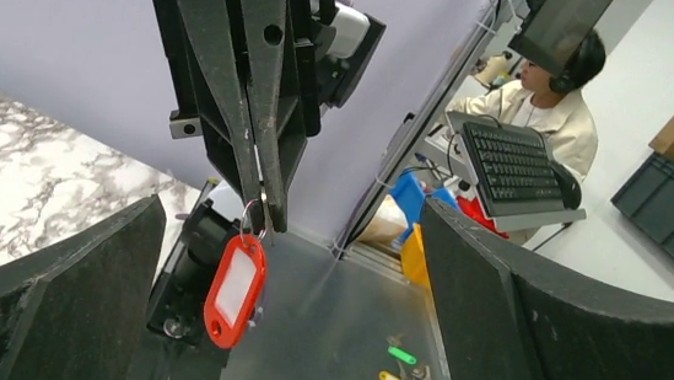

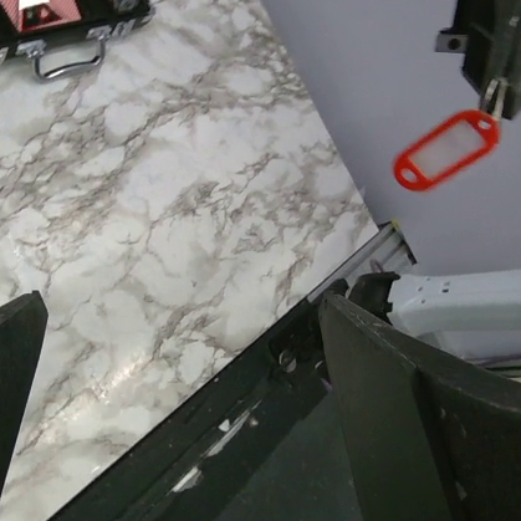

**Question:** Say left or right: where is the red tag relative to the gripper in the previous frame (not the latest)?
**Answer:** left

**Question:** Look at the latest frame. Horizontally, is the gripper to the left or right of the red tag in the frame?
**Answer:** left

